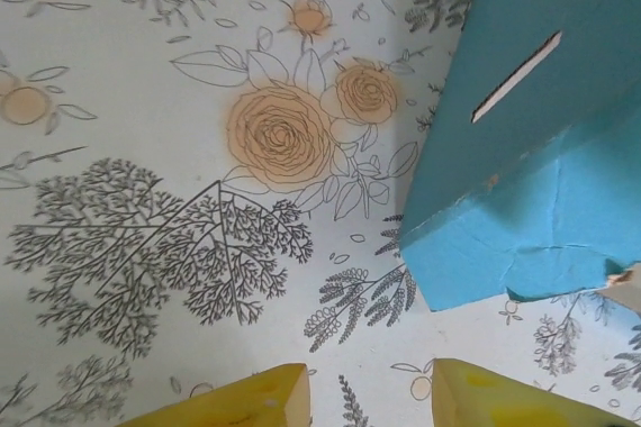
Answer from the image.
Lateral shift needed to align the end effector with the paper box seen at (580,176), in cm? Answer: My estimate is 3.9 cm right.
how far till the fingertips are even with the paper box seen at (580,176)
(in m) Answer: About 0.008 m, forward only.
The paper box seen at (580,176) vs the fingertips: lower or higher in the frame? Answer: The paper box seen at (580,176) is higher in the frame.
